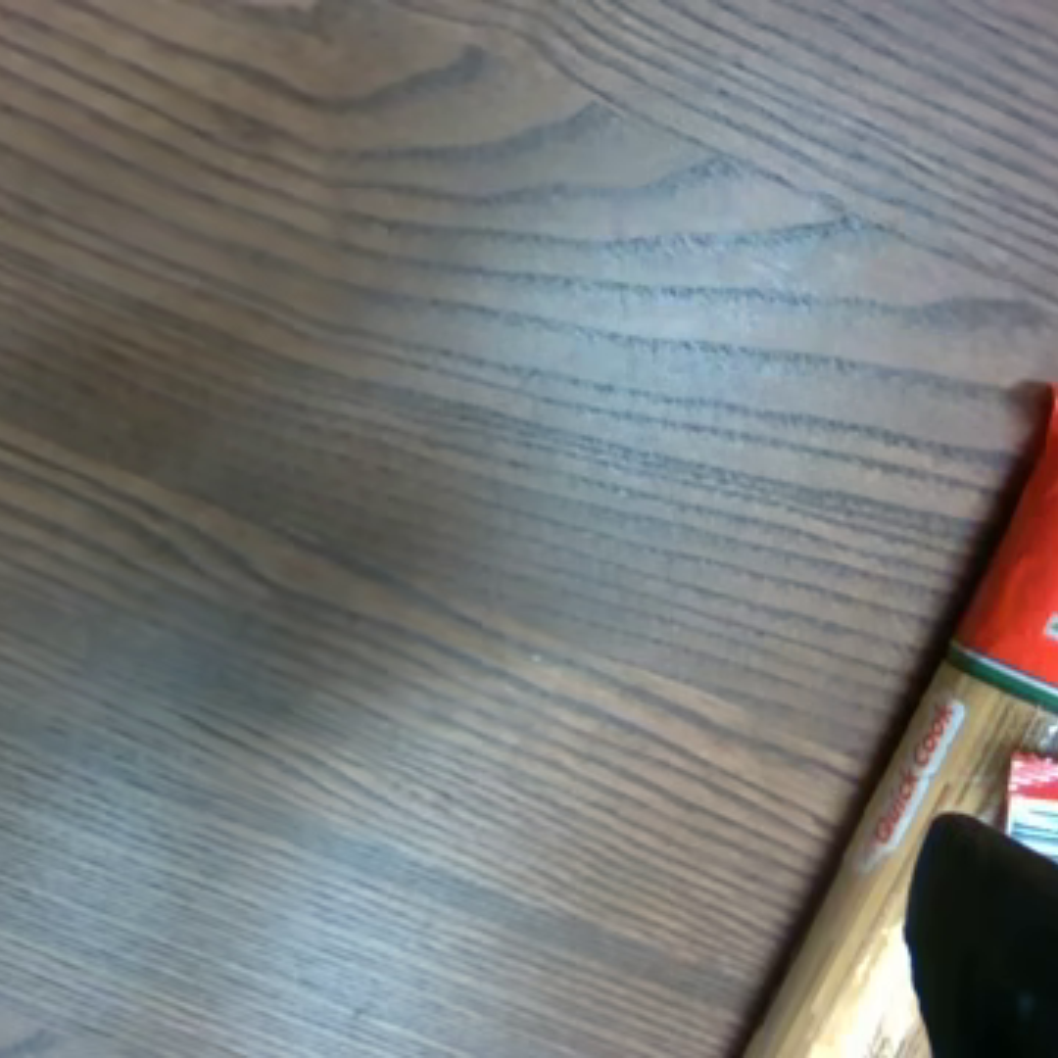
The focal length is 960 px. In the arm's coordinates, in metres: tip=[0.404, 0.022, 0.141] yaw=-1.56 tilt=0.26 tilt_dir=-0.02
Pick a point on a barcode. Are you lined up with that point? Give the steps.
Barcode: at (1044, 821)
Spot straight below the gripper: (384, 553)
Offset right in the image ≈ 0.149 m
Offset up in the image ≈ -0.052 m
Image right, in the arm's axes = (cos(yaw), sin(yaw)) = (cos(-1.56), sin(-1.56)) = (0.011, -1.000)
Image up, in the arm's axes = (-sin(yaw), cos(yaw)) = (1.000, 0.011)
Move = offset right · image right + offset up · image up = 0.149 · (0.011, -1.000) + (-0.052) · (1.000, 0.011) = (-0.050, -0.150) m
Target = tip + move = (0.404, 0.022) + (-0.050, -0.150) = (0.354, -0.128) m
Length of the move = √((-0.050)² + (-0.150)²) = 0.158 m
Lined up (within 0.02 m)? 0.158 ≥ 0.02, so no
